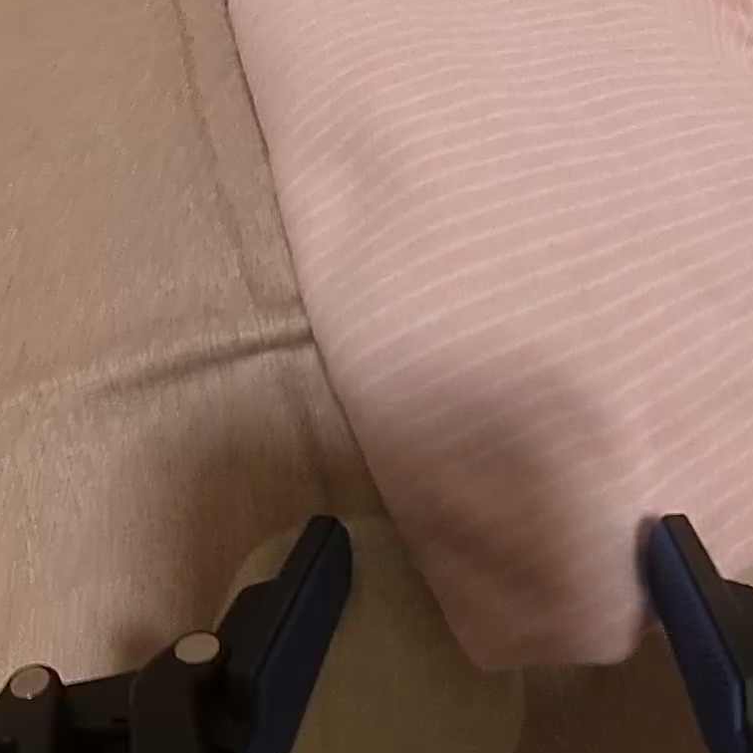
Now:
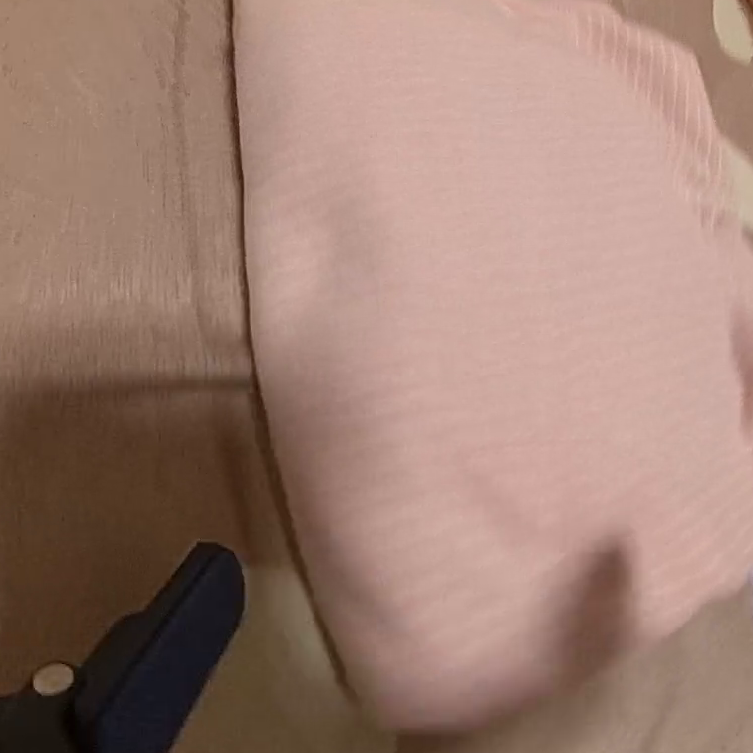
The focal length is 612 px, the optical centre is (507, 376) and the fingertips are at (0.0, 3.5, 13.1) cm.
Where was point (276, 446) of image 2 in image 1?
[338, 389]
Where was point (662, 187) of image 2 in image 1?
[710, 53]
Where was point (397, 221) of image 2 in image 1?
[415, 138]
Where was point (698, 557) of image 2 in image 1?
out of view
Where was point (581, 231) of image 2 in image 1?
[628, 106]
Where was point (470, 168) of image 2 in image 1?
[488, 70]
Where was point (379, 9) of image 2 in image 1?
out of view
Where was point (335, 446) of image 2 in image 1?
[392, 374]
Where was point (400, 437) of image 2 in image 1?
[458, 354]
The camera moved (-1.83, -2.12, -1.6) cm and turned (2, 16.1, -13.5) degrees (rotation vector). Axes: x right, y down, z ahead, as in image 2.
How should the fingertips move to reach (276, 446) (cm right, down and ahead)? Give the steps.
Same point in image 1: (338, 389)
Lens distortion: small
Without the rotation = (338, 389) rotated by (-2, -16.1, 13.5) degrees = (132, 346)
Parallax in x = 132 - 276 = -144 px
Pixels from centre = 132 - 507 = -375 px
Depth = (focal length * move right - pixels from centre * move ahead) / parallax = (612 * (-1.83) - (-375) * (-1.6)) / (-144) = (-1119.96 - 600) / (-144) = -1719.96 / (-144) = 11.9 cm
Right of the camera ≈ -4.8 cm
Down from the camera ≈ 1.4 cm
Offset = (right, down, depth) - fingertips = (-4.8, 1.4, 11.9) - (0.0, 3.5, 13.1) = (-4.8, -2.1, -1.2) cm
Between the fingers? no
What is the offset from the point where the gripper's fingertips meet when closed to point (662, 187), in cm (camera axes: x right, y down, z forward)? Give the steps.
Same point in image 1: (710, 53)
Lens distortion: too large to triangulate
Depth ≈ 20.7 cm
Right of the camera ≈ 5.6 cm
Down from the camera ≈ -6.8 cm
Offset = (right, down, depth) - fingertips = (5.6, -6.8, 20.7) - (0.0, 3.5, 13.1) = (5.6, -10.3, 7.6) cm
Between the fingers? no
